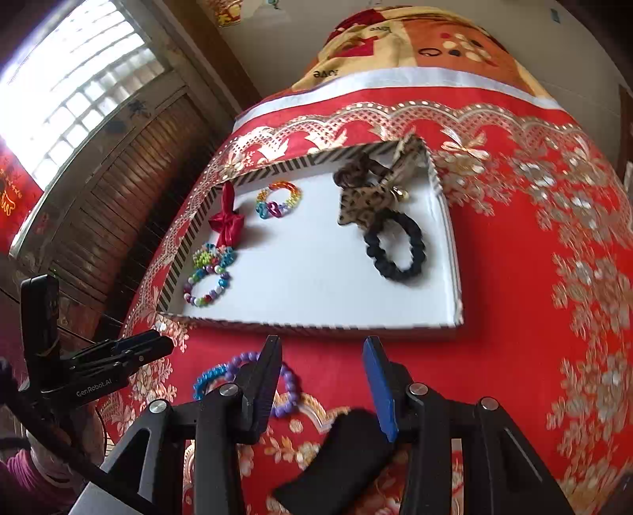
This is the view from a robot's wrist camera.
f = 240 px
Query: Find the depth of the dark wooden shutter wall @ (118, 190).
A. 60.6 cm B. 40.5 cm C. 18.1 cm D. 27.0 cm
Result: B
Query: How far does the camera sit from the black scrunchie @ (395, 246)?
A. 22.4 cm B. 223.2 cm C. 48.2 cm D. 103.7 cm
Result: A
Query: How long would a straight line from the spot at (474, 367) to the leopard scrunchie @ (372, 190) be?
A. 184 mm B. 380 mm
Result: A
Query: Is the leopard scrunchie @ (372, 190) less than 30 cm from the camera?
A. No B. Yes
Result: B
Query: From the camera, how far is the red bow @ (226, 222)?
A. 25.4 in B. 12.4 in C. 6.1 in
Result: B
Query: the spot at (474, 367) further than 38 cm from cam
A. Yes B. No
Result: B
